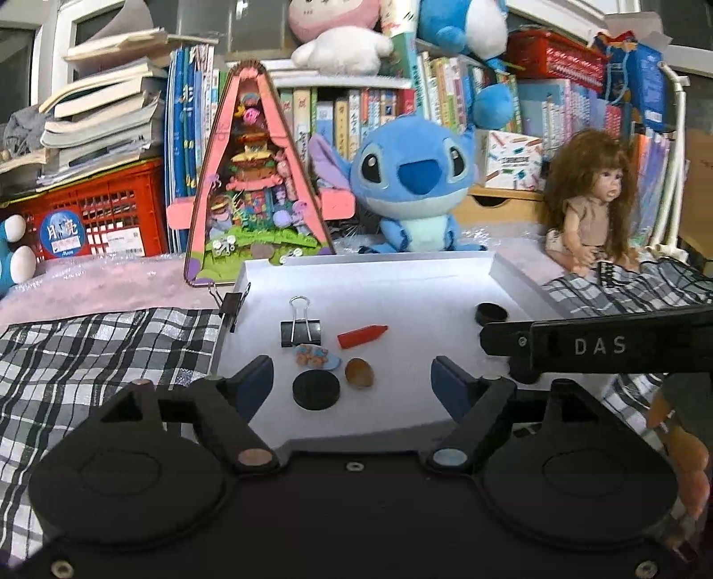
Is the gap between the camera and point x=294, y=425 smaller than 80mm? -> No
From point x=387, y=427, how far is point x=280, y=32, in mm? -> Looks like 754mm.
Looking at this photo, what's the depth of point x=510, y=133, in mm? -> Looks like 462mm.
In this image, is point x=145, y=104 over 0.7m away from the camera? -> No
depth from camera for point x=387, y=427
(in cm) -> 20.0cm.
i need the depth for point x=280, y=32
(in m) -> It's 0.562m away.
